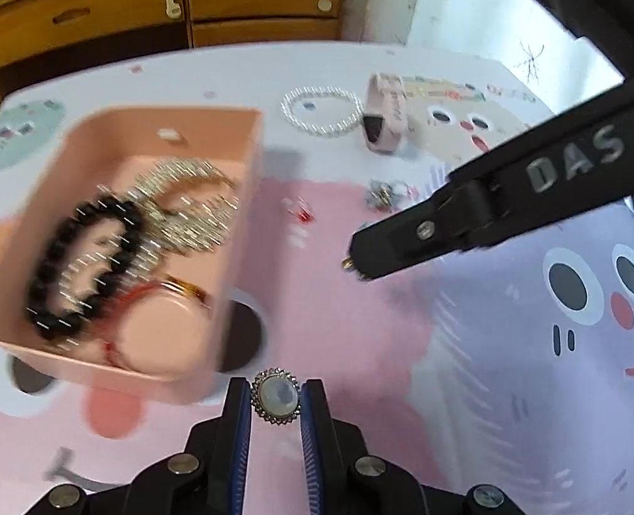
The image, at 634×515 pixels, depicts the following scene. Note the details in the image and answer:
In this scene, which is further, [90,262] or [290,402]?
[90,262]

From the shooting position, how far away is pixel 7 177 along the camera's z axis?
0.810ft

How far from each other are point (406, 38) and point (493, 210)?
62.3 cm

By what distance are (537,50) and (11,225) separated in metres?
0.611

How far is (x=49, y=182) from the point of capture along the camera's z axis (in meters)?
0.194

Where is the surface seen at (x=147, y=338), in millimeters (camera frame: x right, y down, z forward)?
(-88, 42, 186)

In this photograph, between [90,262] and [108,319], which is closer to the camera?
[108,319]

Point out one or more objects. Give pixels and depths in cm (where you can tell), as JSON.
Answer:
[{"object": "oval pearl brooch", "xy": [274, 398], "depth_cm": 12.3}, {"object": "pink watch", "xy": [388, 119], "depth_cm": 25.7}, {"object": "counter", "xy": [490, 403], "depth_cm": 19.1}, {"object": "pearl bracelet", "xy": [322, 110]}, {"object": "pink jewelry box", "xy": [70, 163], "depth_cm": 21.2}]

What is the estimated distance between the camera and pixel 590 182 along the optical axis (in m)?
0.053

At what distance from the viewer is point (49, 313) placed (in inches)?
6.94

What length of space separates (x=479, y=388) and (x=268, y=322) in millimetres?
125

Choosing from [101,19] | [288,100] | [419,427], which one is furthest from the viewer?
[101,19]

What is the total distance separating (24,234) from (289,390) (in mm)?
175

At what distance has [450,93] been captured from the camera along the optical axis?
381 mm

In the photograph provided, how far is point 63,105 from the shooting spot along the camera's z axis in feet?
1.013

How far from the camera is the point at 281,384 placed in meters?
0.127

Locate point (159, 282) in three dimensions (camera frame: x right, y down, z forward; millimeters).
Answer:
(-86, 13, 201)

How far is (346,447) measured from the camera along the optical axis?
0.279 ft
